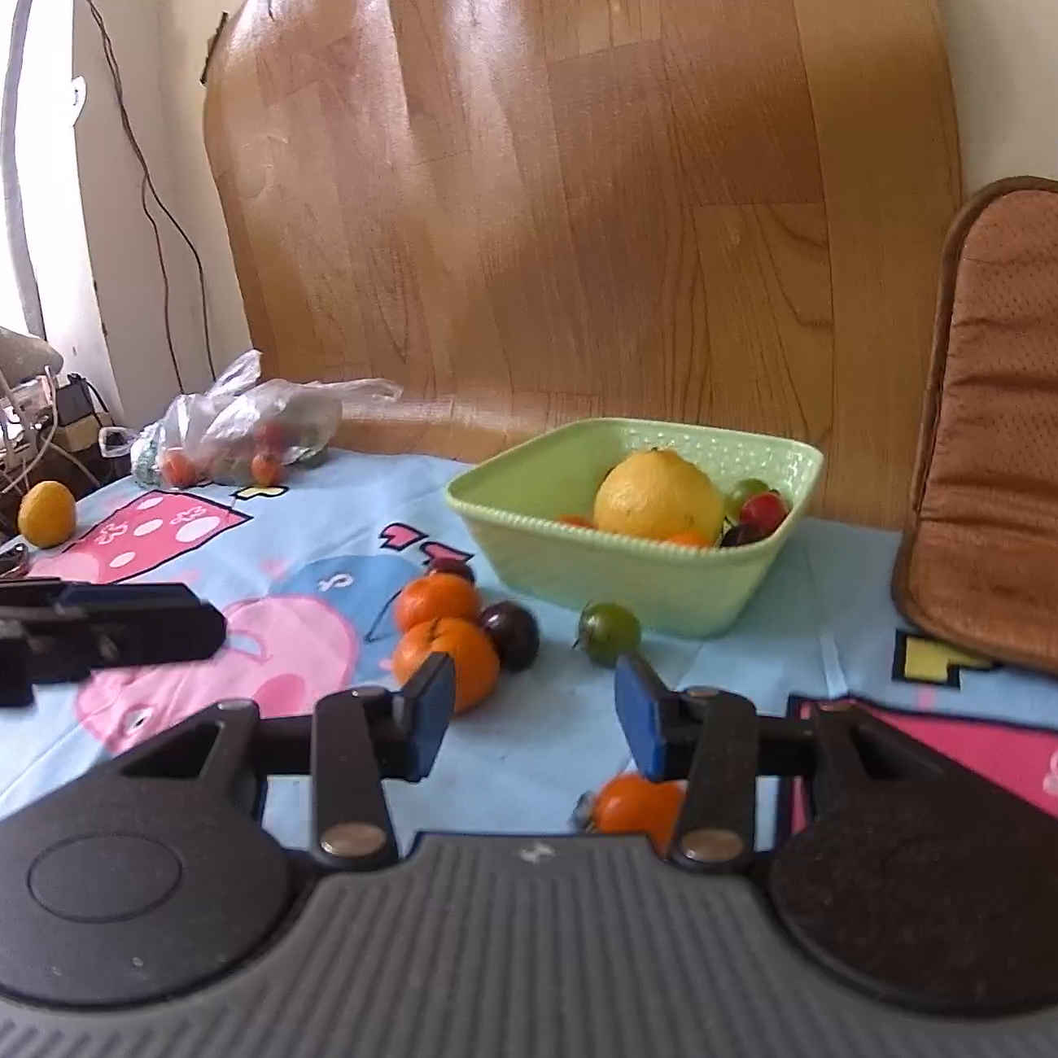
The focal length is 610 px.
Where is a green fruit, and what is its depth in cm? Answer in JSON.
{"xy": [609, 629], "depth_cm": 24.1}
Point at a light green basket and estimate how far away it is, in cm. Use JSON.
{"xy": [613, 570], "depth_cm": 25.3}
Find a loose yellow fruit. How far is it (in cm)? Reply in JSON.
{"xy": [47, 513], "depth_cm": 43.3}
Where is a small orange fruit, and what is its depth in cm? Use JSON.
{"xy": [633, 806], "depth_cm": 15.8}
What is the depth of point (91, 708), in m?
0.243
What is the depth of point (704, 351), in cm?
40.0
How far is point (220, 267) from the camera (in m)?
0.675
